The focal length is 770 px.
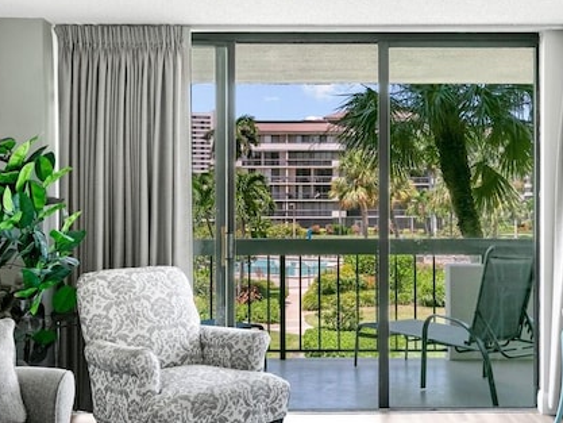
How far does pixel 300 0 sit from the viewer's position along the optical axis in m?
4.12

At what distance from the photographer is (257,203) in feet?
16.6

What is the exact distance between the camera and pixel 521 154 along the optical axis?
15.8ft

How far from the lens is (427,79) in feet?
15.9

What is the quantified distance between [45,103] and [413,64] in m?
2.26

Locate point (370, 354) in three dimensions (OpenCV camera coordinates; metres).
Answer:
(0.58, 0.94, 5.04)

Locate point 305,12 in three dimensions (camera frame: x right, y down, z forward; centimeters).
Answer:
(14, -113, 438)

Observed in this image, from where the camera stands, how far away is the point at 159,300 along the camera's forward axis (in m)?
4.23

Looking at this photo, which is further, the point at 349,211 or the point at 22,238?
the point at 349,211

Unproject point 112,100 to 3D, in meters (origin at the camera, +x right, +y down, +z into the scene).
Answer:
(-1.02, -0.67, 4.75)

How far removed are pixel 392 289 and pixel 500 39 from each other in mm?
1719

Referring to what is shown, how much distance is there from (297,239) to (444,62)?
1.48 meters

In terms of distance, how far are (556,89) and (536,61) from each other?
261 mm

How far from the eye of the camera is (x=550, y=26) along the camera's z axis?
4632 mm

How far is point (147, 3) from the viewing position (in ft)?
13.9

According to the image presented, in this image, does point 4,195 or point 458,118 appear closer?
point 4,195

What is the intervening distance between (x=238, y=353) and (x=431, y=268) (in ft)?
4.78

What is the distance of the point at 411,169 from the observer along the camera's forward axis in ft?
15.9

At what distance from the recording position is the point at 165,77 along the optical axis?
15.5 feet

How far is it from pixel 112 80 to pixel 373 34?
163 cm

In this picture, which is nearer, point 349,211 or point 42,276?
point 42,276
